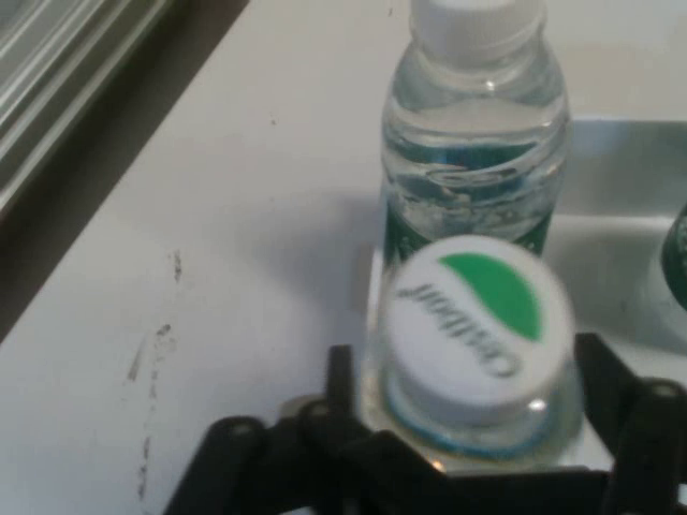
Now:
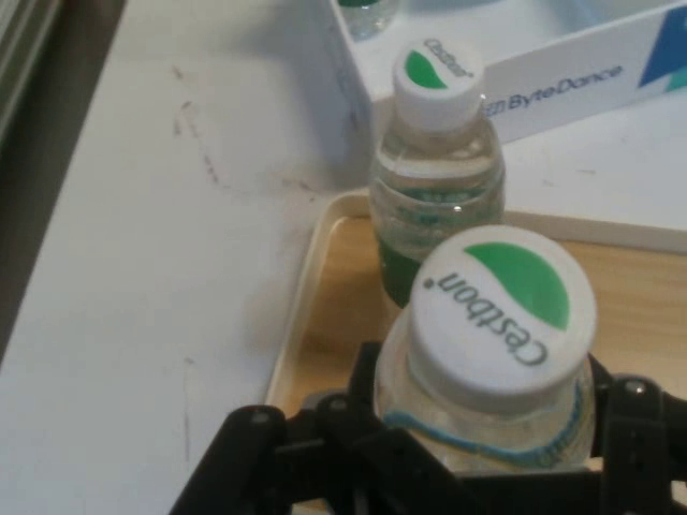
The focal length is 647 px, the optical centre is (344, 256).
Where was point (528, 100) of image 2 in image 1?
out of view
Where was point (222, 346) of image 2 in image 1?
out of view
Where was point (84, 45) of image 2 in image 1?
[154, 102]
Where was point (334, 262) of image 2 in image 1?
out of view
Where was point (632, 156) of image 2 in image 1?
out of view
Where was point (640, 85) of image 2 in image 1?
out of view
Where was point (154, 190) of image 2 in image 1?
[60, 464]
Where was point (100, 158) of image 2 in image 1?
[26, 369]
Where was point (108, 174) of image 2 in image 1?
[23, 403]
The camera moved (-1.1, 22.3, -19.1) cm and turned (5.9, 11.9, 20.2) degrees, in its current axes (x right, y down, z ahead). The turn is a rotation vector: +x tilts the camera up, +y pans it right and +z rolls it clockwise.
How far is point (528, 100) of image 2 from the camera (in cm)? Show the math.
In image 1: out of view, so can't triangulate
Depth ≈ 40.3 cm
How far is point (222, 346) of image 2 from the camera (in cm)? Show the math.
In image 1: out of view, so can't triangulate
Depth ≈ 38.9 cm
